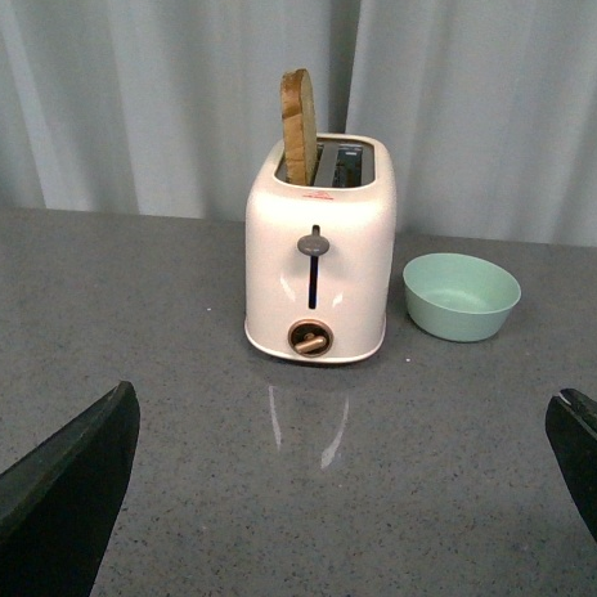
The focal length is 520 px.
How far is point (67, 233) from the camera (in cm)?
72.0
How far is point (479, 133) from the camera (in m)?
0.652
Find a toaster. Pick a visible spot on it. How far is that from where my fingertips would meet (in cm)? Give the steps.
Where the fingertips would meet: at (337, 403), depth ≈ 10.2 cm
Toaster: at (321, 237), depth ≈ 38.6 cm
Ahead = object depth - fingertip depth = 38.6 - 10.2 = 28.4 cm
Right of the fingertips ≈ 1.2 cm
Down from the fingertips ≈ -6.5 cm
Total distance = √(ahead² + right² + down²) = √(28.4² + 1.2² + (-6.5)²) = 29.2 cm
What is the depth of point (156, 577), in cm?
30.7
